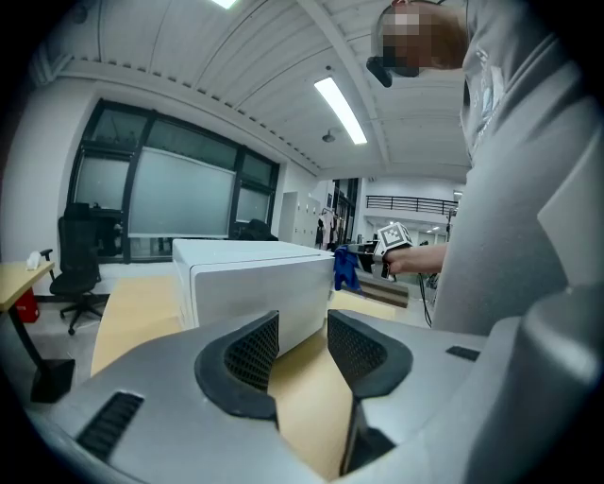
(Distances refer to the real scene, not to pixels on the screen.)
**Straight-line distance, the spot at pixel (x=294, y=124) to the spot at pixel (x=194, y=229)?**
8.2ft.

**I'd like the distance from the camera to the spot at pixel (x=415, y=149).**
6.6ft.

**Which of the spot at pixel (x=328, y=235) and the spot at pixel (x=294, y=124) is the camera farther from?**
The spot at pixel (x=328, y=235).

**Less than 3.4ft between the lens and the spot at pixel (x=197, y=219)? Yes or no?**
No.

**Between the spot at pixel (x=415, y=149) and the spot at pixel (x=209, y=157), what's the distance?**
12.5ft.

